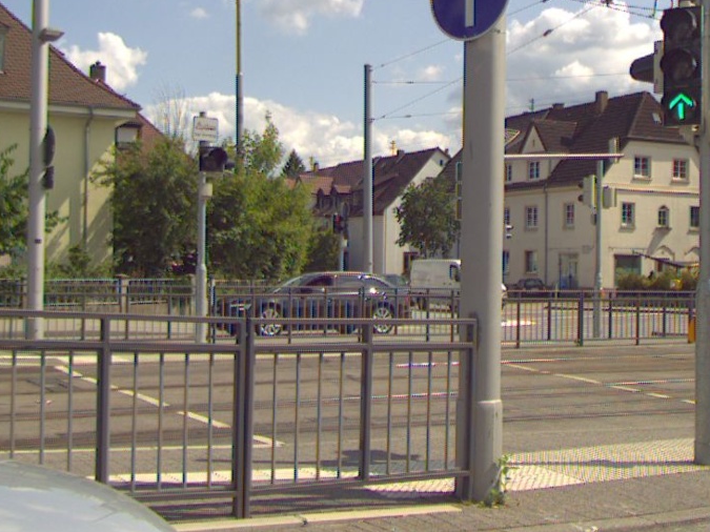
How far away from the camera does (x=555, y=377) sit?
41.2ft

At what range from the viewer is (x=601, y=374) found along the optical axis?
13040 millimetres

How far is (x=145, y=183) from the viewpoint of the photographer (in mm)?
30654

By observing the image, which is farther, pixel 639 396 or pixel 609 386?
pixel 609 386

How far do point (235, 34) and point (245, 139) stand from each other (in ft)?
20.3

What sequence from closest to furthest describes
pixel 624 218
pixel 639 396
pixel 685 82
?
1. pixel 685 82
2. pixel 639 396
3. pixel 624 218

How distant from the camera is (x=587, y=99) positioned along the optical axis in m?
73.0

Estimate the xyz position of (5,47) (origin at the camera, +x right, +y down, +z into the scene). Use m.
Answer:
(-10.90, -6.55, 32.10)

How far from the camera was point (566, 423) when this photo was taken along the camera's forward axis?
28.5ft

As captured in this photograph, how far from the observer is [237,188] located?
3492 centimetres

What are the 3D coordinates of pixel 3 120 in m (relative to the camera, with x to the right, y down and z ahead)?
(-10.68, -4.25, 31.32)

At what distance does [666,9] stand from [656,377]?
6.35 meters

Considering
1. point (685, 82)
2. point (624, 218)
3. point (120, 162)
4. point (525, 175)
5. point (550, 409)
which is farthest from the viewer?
point (525, 175)

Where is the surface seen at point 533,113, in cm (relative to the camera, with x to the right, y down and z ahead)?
(1239, -1023, 7156)

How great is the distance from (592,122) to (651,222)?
7.70m

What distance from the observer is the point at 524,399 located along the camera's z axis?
34.2ft

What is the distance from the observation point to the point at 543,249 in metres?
69.7

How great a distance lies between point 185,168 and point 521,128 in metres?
44.8

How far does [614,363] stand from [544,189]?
56.5 metres

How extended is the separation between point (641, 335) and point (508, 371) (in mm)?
7340

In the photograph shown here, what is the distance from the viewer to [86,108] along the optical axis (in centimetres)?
3231

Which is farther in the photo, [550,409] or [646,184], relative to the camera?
[646,184]

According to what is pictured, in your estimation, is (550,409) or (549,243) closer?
(550,409)
